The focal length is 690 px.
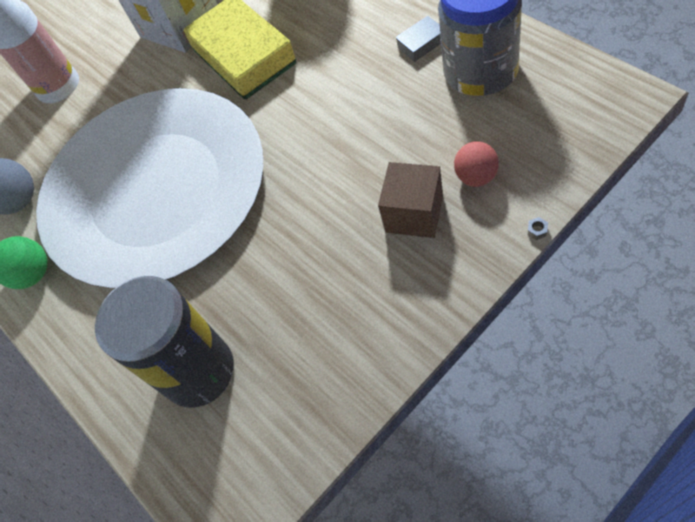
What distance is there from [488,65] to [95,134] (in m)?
0.412

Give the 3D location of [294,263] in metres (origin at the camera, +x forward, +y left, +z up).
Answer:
(0.625, 0.049, -0.002)

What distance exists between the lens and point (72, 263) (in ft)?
2.134

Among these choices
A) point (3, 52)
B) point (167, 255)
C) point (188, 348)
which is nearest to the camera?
point (188, 348)

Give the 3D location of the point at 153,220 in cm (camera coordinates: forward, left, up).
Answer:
(67.2, 19.1, 4.0)

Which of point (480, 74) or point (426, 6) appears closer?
point (480, 74)

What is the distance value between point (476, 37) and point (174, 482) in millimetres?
454

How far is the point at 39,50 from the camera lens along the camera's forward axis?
72.9 cm

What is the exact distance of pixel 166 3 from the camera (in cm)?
72.8

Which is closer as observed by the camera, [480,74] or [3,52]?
[480,74]

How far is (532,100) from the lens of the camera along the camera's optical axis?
0.662 meters

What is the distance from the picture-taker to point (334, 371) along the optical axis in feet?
1.863

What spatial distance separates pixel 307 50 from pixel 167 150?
0.618ft

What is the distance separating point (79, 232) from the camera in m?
0.675

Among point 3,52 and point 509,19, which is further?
point 3,52

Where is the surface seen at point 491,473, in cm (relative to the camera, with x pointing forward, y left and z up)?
(125.8, -26.4, -39.0)

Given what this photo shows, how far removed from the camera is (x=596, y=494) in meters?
1.209

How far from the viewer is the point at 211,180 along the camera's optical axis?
2.240ft

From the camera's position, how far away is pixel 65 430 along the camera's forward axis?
46.89 inches

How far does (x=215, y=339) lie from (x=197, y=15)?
0.414 m

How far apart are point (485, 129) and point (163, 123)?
334mm

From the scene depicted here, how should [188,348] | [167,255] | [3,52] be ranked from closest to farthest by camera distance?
[188,348]
[167,255]
[3,52]

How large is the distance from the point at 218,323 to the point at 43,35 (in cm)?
38.2
